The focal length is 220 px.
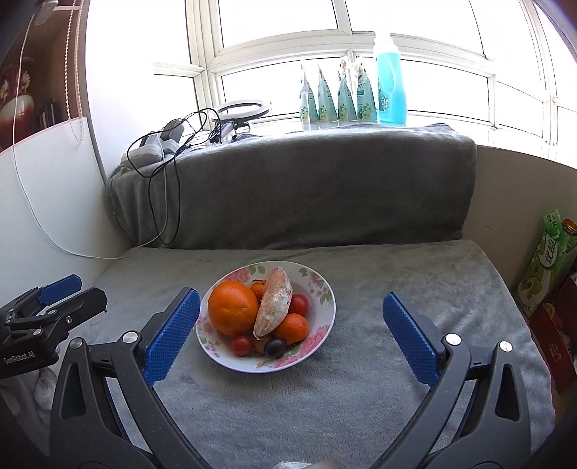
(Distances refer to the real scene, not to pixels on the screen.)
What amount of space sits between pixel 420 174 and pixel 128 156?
59.1cm

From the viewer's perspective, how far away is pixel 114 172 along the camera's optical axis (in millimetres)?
432

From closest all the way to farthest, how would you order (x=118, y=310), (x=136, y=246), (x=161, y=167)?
(x=118, y=310)
(x=161, y=167)
(x=136, y=246)

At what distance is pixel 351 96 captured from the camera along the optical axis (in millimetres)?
606

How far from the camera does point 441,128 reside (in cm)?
32.2

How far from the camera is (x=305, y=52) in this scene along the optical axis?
0.784m

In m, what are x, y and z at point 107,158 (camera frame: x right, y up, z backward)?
(-0.476, 0.180, -0.414)

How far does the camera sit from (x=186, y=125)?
50.3 centimetres

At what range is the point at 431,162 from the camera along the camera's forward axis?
302mm

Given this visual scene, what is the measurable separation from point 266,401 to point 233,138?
42.9 cm

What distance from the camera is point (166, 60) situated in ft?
1.870

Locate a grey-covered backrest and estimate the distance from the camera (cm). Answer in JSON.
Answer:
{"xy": [307, 188], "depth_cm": 36.6}

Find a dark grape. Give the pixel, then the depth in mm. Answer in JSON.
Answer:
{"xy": [275, 347], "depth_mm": 203}

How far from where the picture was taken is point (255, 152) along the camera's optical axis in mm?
347

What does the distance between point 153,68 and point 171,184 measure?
0.583 meters

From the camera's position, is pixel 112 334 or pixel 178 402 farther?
pixel 112 334

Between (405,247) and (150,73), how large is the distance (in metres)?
0.895

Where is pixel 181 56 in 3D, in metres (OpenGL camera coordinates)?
(-0.522, 0.822, -0.735)

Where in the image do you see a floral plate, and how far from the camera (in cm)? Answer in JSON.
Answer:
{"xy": [317, 342], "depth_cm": 20.8}

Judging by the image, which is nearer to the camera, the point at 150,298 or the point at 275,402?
the point at 275,402
